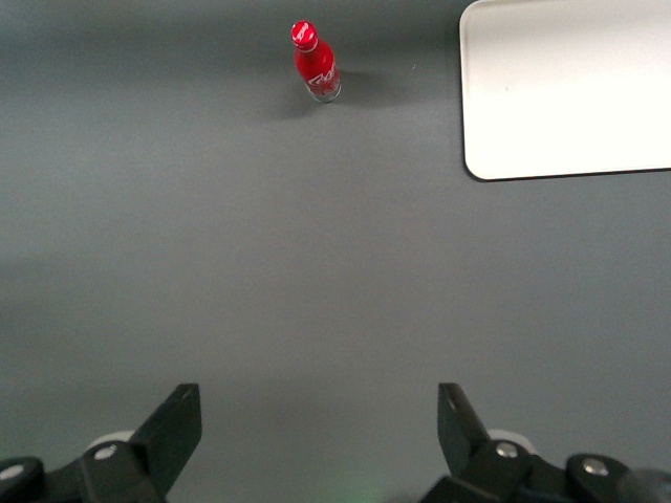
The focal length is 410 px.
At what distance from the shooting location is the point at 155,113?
655mm

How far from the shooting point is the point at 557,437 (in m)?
0.639

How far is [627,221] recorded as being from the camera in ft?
1.991

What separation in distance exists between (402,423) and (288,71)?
0.594m

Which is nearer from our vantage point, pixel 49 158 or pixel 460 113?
pixel 460 113

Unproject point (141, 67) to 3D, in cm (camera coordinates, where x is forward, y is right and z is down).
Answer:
(65.1, -32.4, -30.1)

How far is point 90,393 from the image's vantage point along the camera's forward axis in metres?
0.699

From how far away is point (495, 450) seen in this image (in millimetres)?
94

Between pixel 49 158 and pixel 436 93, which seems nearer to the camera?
pixel 436 93

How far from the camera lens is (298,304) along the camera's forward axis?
0.658 m

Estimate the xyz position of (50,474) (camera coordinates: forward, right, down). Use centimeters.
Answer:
(10.1, -7.3, 5.6)

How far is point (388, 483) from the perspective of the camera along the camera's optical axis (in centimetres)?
66.7

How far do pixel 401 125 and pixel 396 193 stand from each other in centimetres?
10.5

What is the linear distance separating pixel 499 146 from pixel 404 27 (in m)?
0.232

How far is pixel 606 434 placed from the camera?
2.073 feet

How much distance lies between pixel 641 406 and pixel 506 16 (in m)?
0.634
